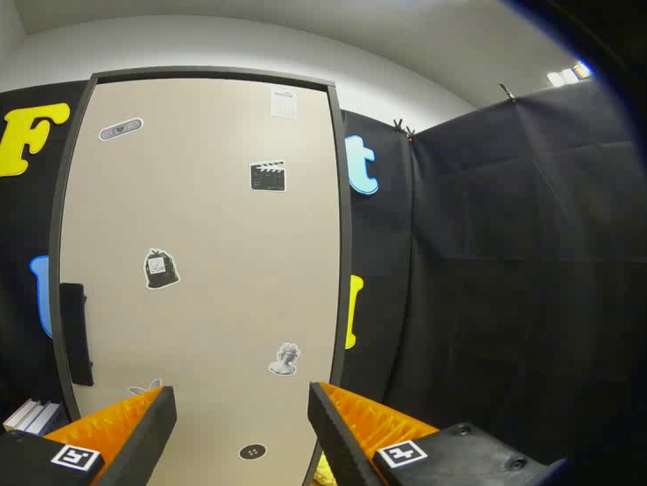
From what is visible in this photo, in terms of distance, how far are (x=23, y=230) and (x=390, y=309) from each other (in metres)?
1.158

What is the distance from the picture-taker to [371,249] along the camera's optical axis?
3.061 ft

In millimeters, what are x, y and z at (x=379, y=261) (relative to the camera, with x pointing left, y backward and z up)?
(-189, -948, -65)

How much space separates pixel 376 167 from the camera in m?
0.961

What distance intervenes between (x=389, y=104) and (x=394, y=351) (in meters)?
1.291

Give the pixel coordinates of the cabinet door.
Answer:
[209,289]

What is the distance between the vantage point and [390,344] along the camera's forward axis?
969mm

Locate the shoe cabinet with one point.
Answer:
[200, 78]

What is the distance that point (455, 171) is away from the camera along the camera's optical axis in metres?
0.937

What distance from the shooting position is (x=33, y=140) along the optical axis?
1.445 feet

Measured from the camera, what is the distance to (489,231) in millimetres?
838

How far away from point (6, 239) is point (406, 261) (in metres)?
1.247

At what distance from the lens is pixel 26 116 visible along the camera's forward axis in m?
0.420

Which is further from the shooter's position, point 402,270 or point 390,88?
point 390,88

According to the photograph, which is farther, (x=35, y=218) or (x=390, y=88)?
(x=390, y=88)

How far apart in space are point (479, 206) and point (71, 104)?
1.297m

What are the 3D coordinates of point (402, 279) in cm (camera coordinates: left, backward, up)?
(-28.2, -99.1, -13.9)

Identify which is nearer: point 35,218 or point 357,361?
point 35,218

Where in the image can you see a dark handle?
(75, 335)

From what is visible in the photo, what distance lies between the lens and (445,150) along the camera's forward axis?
3.147 ft
